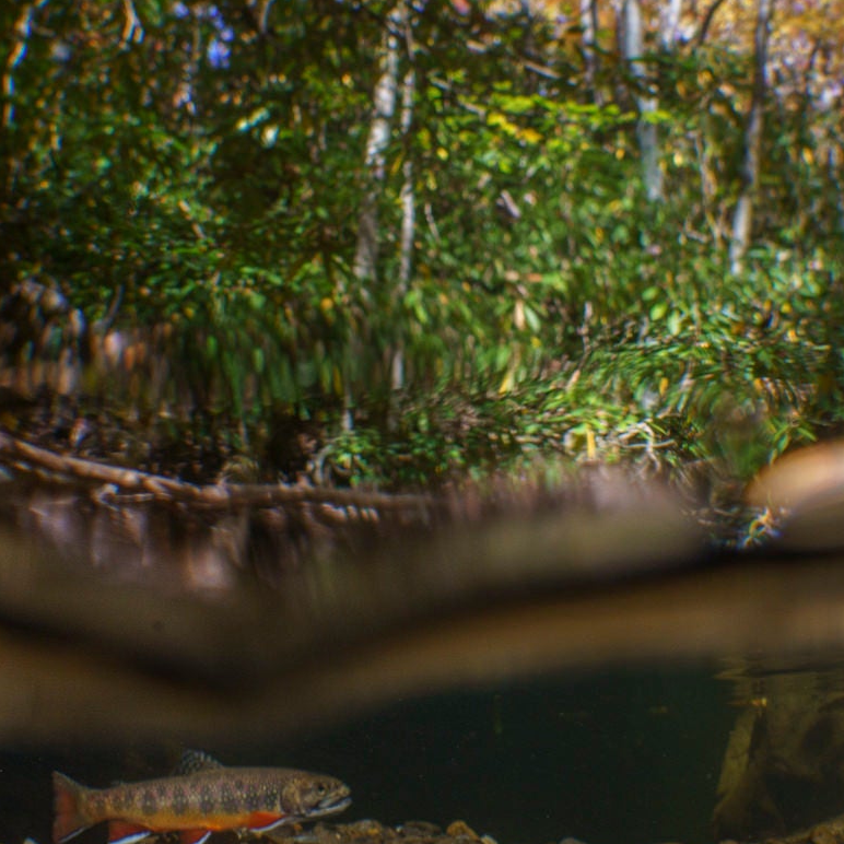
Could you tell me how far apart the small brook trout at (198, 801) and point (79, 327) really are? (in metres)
Around 0.36 m.
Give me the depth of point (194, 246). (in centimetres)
Around 23 cm.
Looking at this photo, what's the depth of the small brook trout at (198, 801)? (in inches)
Around 20 in.
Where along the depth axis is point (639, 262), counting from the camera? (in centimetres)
Around 24 cm.
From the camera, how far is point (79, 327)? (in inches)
Around 9 in.
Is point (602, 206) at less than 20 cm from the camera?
No.
